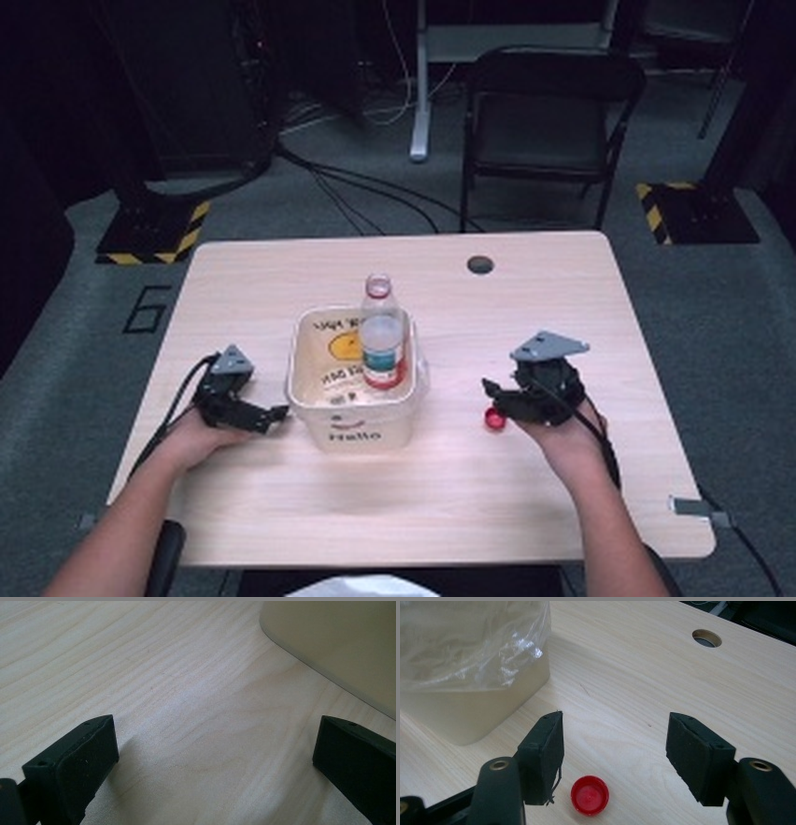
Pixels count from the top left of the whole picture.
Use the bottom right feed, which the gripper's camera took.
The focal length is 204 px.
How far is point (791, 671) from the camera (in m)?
0.307
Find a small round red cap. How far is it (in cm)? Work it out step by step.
Location: (590, 795)
Edges: (571, 795), (608, 795)
Size in pixels = 608 - 571 = 37 px
Actual size ≈ 3.2 cm
Distance from the camera = focal length · actual size / size in pixels = 204 · 3.2 / 37 = 17.6 cm
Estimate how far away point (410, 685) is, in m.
0.125
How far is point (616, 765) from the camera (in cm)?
20.2
